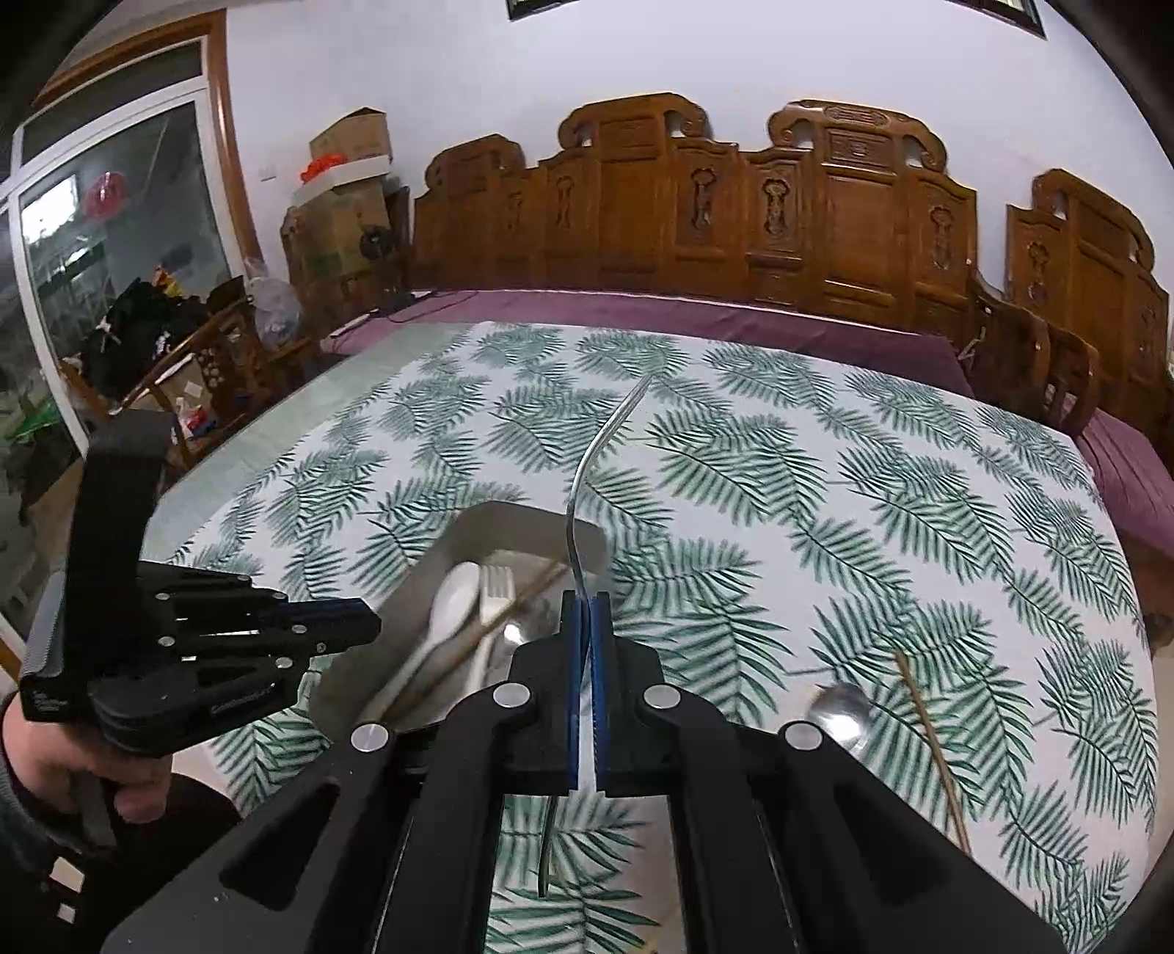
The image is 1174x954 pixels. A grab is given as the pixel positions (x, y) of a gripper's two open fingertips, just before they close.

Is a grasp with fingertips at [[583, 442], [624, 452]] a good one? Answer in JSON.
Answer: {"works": true}

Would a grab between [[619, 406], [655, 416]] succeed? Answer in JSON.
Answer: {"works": false, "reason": "off_balance"}

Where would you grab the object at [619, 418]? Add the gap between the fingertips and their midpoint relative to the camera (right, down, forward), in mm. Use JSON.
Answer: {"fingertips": [[585, 437], [631, 445]], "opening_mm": 53, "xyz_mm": [24, -56, 469]}

